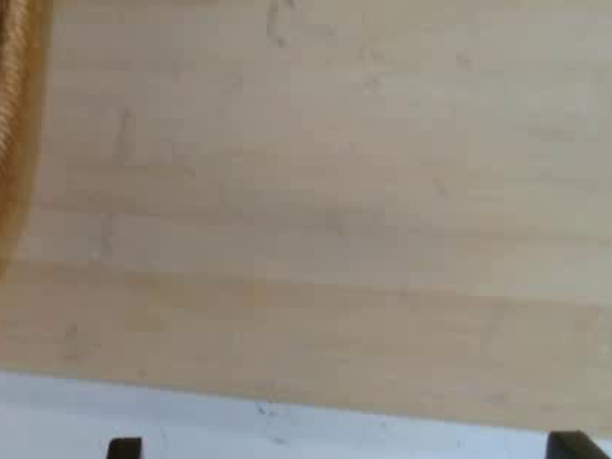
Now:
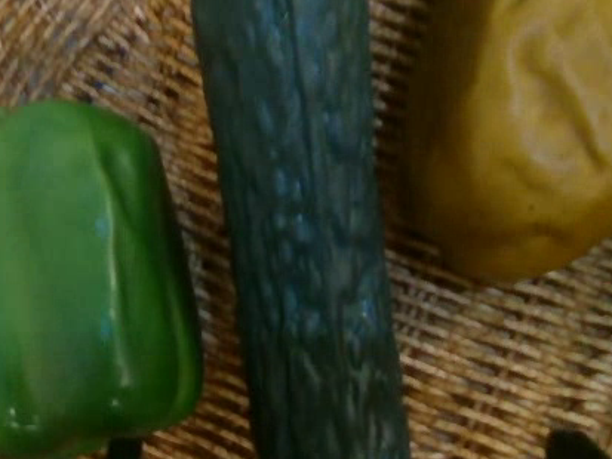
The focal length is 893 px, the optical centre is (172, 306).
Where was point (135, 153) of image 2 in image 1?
out of view
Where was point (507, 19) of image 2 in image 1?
out of view
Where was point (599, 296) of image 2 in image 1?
out of view
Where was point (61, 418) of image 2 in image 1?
out of view
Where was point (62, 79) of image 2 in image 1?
out of view
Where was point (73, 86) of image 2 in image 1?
out of view
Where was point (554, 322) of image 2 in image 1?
out of view
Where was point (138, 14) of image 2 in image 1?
out of view
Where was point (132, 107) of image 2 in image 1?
out of view
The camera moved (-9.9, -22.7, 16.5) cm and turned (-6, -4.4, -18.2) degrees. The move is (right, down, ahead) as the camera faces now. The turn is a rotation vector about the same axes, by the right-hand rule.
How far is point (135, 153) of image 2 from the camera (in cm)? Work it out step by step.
Same point in image 1: out of view, so can't triangulate
Depth ~ 21.1 cm
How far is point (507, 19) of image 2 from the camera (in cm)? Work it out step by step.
Same point in image 1: out of view, so can't triangulate
Depth ~ 19.5 cm
